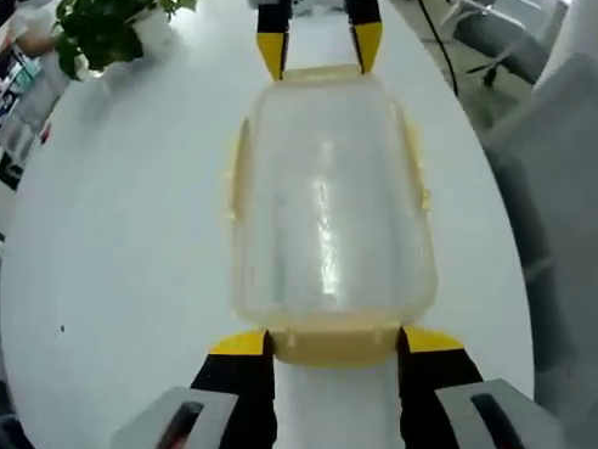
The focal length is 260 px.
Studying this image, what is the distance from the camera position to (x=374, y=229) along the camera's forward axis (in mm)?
181

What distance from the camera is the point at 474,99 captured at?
104.9 cm

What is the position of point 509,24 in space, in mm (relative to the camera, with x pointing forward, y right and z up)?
(489, 766, 753)

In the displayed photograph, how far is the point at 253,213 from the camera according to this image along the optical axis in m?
0.203

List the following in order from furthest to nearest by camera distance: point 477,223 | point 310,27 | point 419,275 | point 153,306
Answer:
point 310,27, point 153,306, point 477,223, point 419,275

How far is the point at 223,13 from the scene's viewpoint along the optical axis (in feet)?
1.490

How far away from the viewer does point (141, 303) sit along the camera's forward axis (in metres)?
0.233

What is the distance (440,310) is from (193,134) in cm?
33.6

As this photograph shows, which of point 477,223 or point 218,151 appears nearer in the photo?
point 477,223

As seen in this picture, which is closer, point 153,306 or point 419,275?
point 419,275

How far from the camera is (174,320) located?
22.1 centimetres

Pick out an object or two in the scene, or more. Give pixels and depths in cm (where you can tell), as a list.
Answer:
- white table (120, 245): 26.3 cm
- potted plant (120, 7)
- clear container (328, 208)

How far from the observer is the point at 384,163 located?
195 mm

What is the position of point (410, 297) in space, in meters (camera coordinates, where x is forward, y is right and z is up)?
(0.168, 0.078, -0.054)

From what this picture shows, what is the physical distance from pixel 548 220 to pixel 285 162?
27.1 cm

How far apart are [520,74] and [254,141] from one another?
3.744 feet

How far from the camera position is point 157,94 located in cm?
36.0

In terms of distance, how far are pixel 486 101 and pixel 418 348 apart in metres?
1.543
